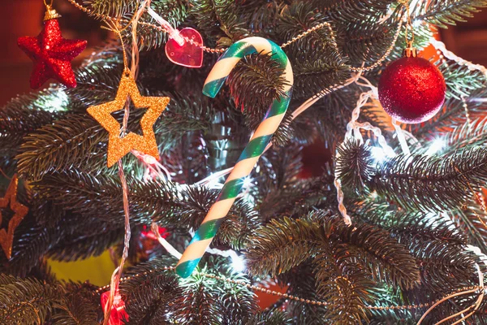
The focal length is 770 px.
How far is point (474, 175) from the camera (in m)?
0.528
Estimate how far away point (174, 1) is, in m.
0.569
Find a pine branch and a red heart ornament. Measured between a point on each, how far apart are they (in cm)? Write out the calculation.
Pine branch: pixel (337, 236), depth ~ 52.9 cm
Red heart ornament: pixel (186, 49), depth ~ 55.0 cm
Difference across the image ~ 16.8 cm
Depth difference = 55.0 - 52.9 = 2.1 cm
Total distance = sqrt(difference across the image**2 + depth difference**2) = sqrt(16.8**2 + 2.1**2) = 16.9 cm
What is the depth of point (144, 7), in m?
0.535
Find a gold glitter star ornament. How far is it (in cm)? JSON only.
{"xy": [115, 127], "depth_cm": 53.1}
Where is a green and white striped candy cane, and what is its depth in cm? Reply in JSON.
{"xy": [249, 149], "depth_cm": 53.6}
